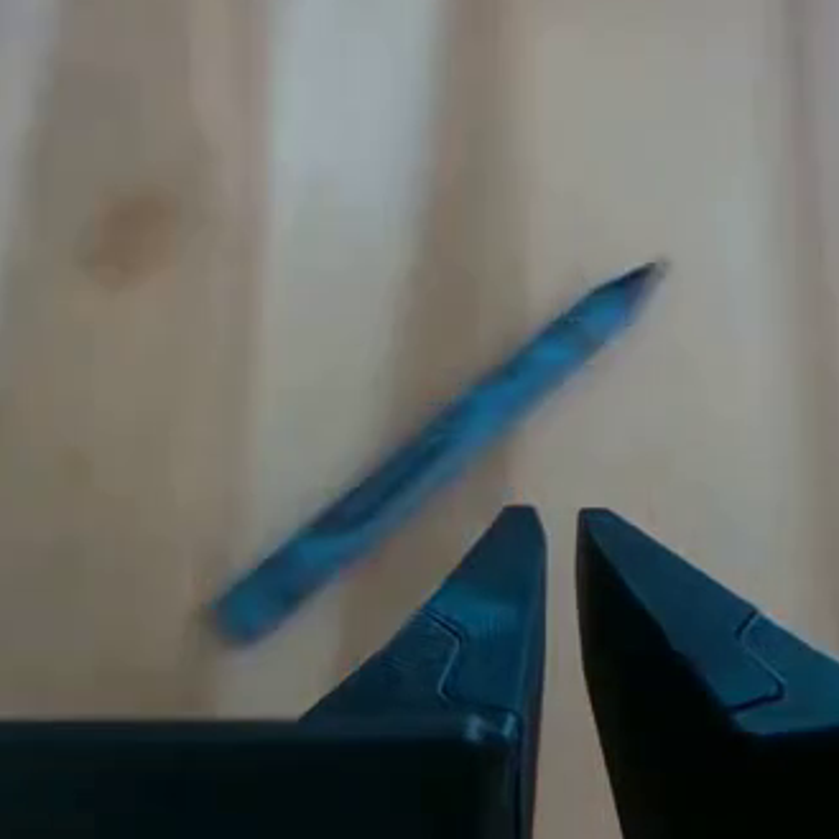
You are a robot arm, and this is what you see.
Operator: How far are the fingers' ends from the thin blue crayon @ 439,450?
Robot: 2.3 cm
